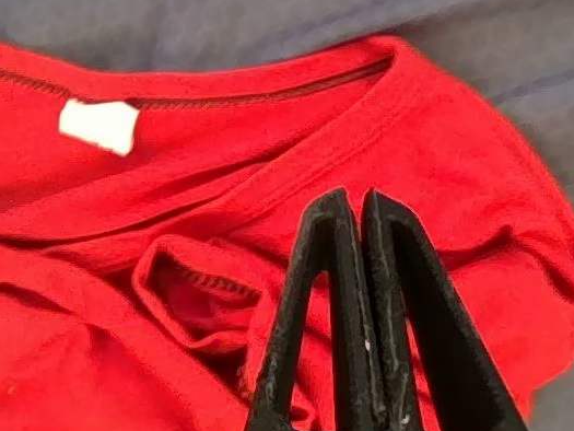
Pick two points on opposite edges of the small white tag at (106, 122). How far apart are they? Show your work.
Actual size: about 2.5 cm
Edges: (64, 107), (132, 132)
Apparent size = sqrt((132 - 64)^2 + (132 - 107)^2) = 72 px
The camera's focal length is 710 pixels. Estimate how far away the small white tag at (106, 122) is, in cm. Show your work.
Depth = focal length * actual size / apparent size = 710 * 2.5 / 72 = 24.7 cm
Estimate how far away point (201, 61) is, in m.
0.239
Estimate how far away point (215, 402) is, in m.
0.242
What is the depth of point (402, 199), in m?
0.227
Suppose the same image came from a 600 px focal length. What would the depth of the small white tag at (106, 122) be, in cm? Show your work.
Depth = focal length * actual size / apparent size = 600 * 2.5 / 72 = 20.8 cm
